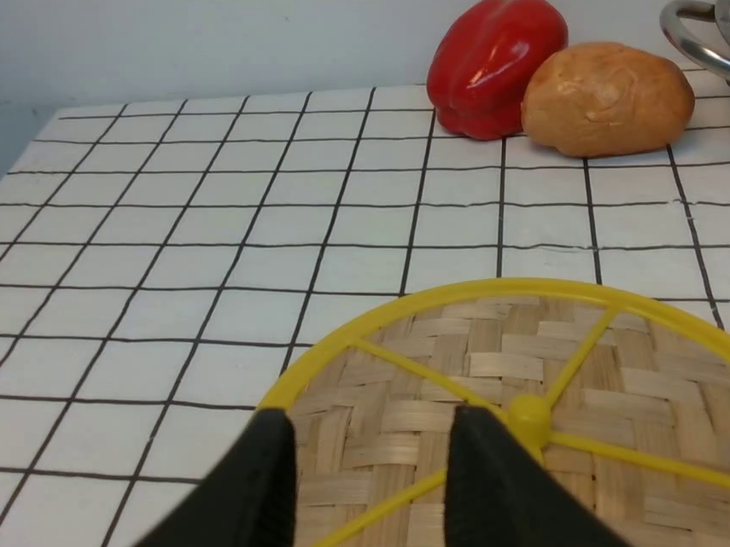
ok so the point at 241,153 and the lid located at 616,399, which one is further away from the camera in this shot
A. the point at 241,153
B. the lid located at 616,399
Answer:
A
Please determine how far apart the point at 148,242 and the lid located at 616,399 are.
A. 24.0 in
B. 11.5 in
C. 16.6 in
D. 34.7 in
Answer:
B
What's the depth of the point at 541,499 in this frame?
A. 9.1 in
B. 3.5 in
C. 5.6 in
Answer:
B
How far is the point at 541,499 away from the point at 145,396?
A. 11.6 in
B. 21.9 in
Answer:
A
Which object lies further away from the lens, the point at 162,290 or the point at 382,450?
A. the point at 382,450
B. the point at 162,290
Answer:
B
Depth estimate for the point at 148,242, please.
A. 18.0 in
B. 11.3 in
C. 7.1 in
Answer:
A
